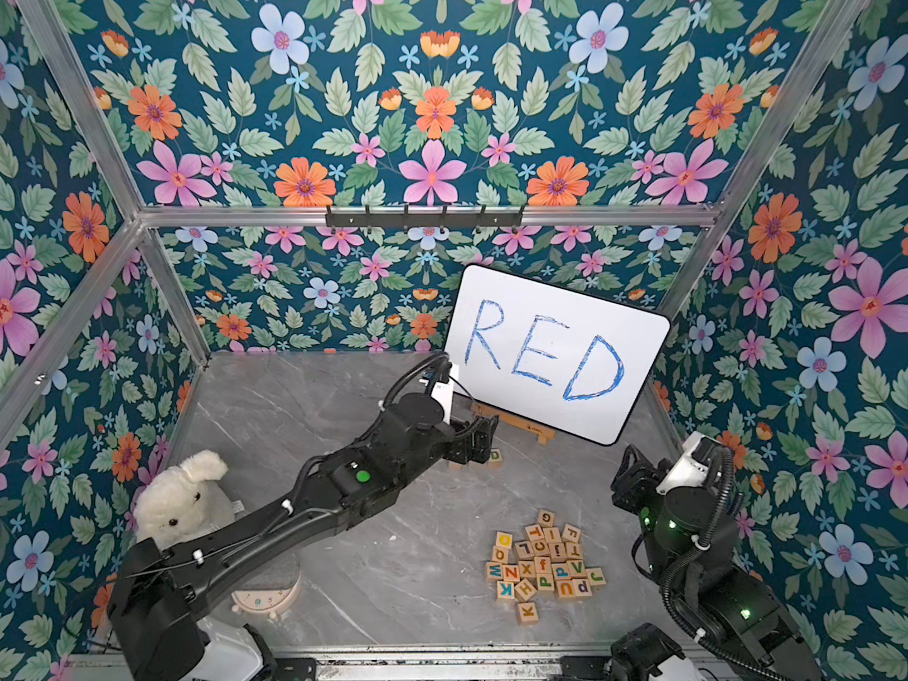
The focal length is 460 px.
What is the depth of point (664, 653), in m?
0.648
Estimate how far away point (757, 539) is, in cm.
89.0
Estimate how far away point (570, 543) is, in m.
0.884
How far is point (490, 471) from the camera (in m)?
0.997
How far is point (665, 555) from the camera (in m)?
0.532
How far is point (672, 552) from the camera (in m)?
0.511
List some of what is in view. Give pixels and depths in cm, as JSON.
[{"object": "wooden J letter block green", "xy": [595, 577], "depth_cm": 83.9}, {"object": "wooden K letter block orange", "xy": [526, 609], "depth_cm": 80.1}, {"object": "wooden G letter block", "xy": [546, 518], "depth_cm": 90.6}]
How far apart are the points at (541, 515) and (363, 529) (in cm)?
35.6
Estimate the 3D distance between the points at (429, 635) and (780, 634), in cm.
50.9
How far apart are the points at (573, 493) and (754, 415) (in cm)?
37.4
